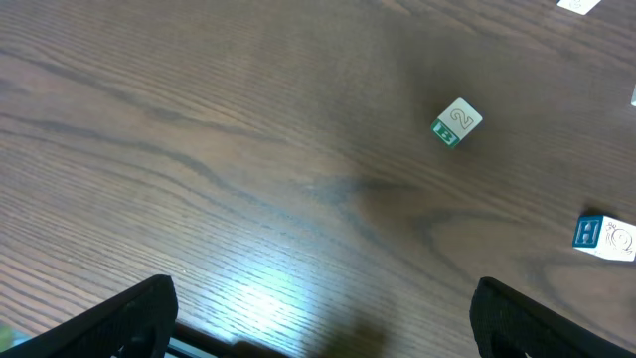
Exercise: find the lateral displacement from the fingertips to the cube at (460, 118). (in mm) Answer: right by 129
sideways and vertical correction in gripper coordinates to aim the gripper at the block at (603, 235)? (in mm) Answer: right by 240 and down by 89
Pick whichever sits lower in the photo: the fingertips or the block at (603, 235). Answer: the fingertips
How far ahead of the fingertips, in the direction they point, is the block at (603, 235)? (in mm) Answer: 151
